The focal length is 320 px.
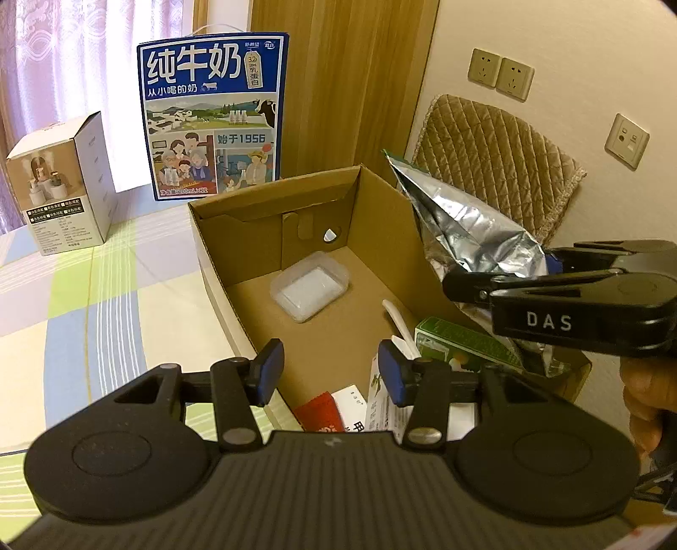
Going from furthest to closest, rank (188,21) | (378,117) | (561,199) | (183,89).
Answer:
(188,21), (378,117), (561,199), (183,89)

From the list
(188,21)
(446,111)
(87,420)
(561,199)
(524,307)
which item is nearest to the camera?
(87,420)

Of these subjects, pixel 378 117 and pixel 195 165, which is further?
pixel 378 117

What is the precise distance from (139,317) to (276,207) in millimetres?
210

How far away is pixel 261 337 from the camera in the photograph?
1.085 ft

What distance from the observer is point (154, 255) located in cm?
39.6

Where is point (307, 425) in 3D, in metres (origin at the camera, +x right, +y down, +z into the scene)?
(-0.021, 0.121, 0.225)

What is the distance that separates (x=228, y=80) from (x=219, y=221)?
0.24m

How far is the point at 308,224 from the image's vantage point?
0.38 meters

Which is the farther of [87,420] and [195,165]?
[195,165]

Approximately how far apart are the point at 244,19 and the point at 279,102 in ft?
0.81

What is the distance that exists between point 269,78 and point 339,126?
346mm

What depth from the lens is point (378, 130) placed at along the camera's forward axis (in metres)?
0.79

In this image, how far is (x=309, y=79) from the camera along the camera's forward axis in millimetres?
582

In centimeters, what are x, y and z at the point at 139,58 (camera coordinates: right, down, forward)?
(-28.4, -30.9, 31.5)

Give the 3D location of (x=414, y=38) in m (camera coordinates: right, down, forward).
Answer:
(0.206, -0.599, 0.635)

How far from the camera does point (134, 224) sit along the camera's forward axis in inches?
17.23

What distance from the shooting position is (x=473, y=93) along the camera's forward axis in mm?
644

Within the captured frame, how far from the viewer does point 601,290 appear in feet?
0.28

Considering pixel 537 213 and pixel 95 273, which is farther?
pixel 537 213

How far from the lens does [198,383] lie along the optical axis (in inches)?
3.51

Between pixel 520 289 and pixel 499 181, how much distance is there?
610 millimetres

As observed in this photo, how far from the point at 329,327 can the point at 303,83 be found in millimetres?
515
